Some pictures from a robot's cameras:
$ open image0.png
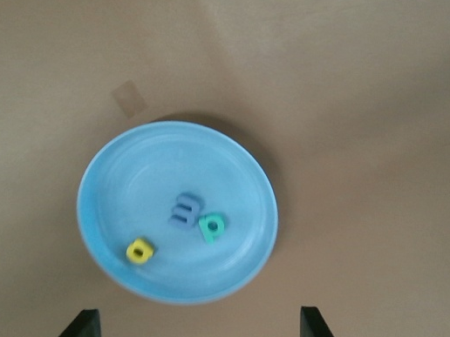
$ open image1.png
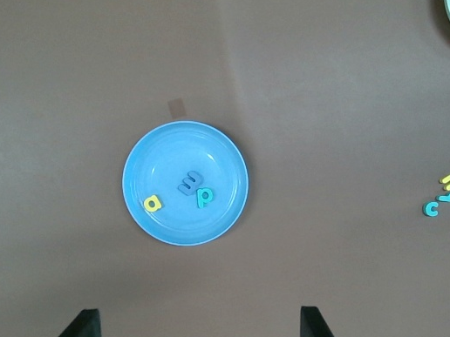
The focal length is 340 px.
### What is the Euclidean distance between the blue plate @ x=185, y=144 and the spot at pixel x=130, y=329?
331 mm

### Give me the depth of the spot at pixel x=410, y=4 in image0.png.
292 mm

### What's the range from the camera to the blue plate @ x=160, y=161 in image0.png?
333 mm

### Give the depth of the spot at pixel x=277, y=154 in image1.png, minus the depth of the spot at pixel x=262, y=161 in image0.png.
224 mm

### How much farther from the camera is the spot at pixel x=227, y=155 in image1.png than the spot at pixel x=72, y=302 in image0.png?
153 mm

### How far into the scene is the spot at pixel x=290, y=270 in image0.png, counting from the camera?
373 mm

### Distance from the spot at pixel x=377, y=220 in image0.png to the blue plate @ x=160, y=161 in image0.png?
233 mm

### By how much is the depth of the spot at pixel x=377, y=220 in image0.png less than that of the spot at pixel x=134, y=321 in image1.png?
209 mm

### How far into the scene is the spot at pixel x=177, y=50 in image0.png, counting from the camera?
307 mm

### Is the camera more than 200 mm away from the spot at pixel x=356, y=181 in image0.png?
yes

